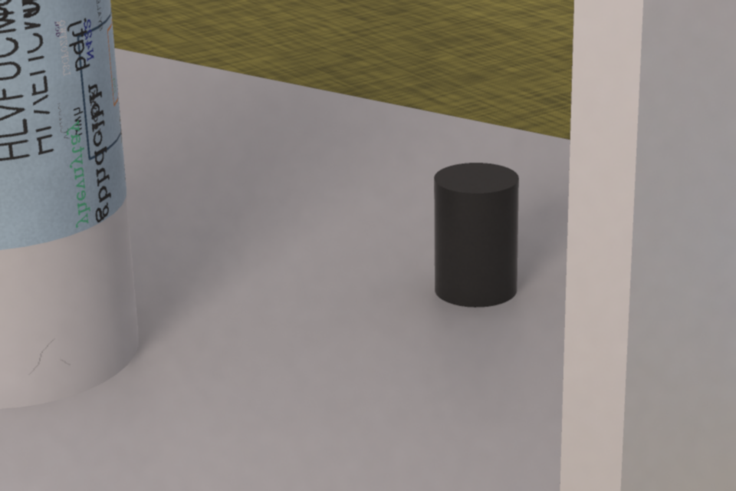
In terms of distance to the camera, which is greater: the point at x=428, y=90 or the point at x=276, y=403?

The point at x=428, y=90.

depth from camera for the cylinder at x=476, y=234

41.9 centimetres.

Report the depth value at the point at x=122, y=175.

39.1 centimetres.

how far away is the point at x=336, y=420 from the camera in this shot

37.5 centimetres.

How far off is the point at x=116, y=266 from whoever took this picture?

39.0 centimetres.

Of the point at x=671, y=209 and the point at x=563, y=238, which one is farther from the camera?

The point at x=563, y=238.

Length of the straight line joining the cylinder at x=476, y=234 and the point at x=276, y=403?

7.3 centimetres.

